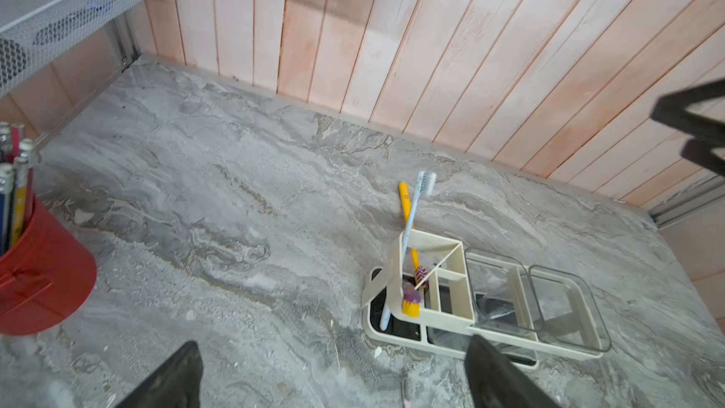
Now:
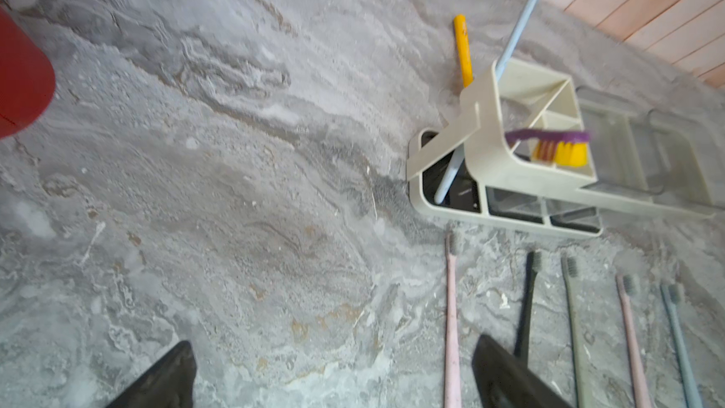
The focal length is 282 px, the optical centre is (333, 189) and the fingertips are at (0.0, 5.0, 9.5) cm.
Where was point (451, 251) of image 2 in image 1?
[406, 396]
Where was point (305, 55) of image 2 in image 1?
[282, 229]
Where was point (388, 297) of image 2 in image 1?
out of view
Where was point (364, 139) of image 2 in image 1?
[328, 295]
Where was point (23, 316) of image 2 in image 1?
out of view
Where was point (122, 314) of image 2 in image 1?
out of view
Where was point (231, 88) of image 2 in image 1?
[224, 265]
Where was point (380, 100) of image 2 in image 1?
[341, 259]
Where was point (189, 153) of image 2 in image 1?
[187, 324]
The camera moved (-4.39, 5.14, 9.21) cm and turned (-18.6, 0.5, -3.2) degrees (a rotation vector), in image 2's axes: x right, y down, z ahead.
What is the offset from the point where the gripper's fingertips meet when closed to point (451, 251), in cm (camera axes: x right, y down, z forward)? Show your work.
Match in image 1: (406, 396)
Lens distortion: small
With the camera's turn undone = (406, 396) rotated by (18.6, -0.5, 3.2) degrees = (385, 282)
Disparity in x = 385 - 451 = -66 px
Pixels from centre = 385 - 333 = 52 px
Depth = (focal length * move right - pixels from centre * move ahead) / disparity = (282 * (-4.39) - 52 * 9.21) / (-66) = (-1237.98 - 478.92) / (-66) = -1716.9 / (-66) = 26.0 cm
Right of the camera: about 11.0 cm
Down from the camera: about 5.4 cm
From the fingertips = (right, down, depth) - fingertips = (11.0, 5.4, 26.0) - (0.0, 5.0, 9.5) = (11.0, 0.4, 16.5) cm
Is that point where the fingertips would close? no
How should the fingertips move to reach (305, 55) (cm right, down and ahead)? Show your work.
Match in image 1: (282, 229)
Lens distortion: small, but non-square pixels can throw off triangulation
Depth: about 29.0 cm
Right of the camera: about -2.9 cm
Down from the camera: about -13.0 cm
From the fingertips = (right, down, depth) - fingertips = (-2.9, -13.0, 29.0) - (0.0, 5.0, 9.5) = (-2.9, -18.0, 19.5) cm
Is that point where the fingertips would close? no
